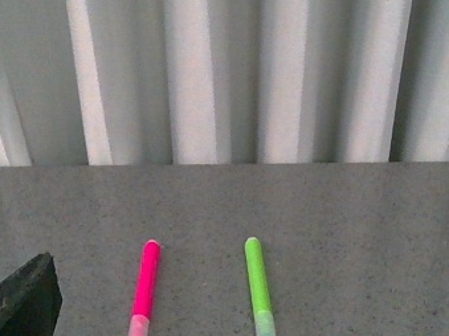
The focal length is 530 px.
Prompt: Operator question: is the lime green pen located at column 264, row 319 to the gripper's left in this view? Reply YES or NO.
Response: NO

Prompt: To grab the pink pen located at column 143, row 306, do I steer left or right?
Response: left

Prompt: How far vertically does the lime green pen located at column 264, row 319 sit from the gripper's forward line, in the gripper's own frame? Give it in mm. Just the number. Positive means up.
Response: -264

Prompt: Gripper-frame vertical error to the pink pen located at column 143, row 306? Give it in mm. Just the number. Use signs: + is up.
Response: -265

